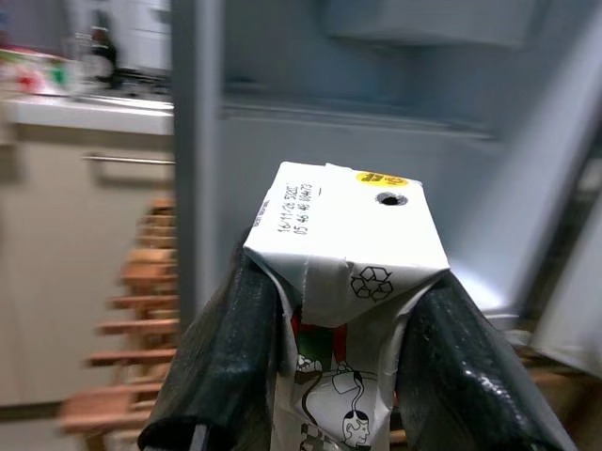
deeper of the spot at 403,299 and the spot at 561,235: The spot at 561,235.
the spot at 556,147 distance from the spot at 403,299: 0.415 meters.
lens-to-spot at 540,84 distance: 0.408 meters.
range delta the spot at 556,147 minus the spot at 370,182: 0.302 meters.
